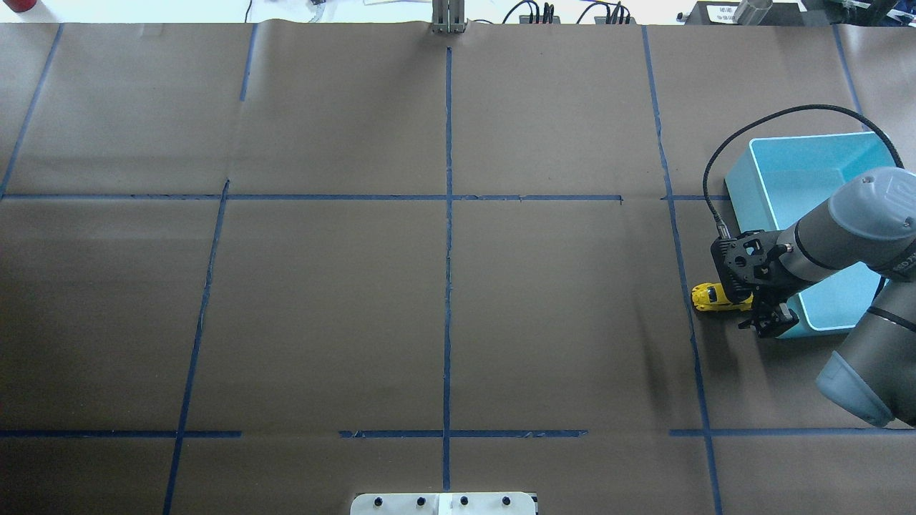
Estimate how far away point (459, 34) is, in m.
1.023
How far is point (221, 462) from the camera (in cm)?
73.8
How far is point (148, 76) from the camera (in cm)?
98.3
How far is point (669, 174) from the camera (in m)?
0.923
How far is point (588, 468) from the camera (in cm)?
74.1
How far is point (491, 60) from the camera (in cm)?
101.0
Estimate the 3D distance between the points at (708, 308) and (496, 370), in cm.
36.1
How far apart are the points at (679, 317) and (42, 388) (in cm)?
100.8
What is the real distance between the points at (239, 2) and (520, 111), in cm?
75.9
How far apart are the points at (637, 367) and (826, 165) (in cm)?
53.4
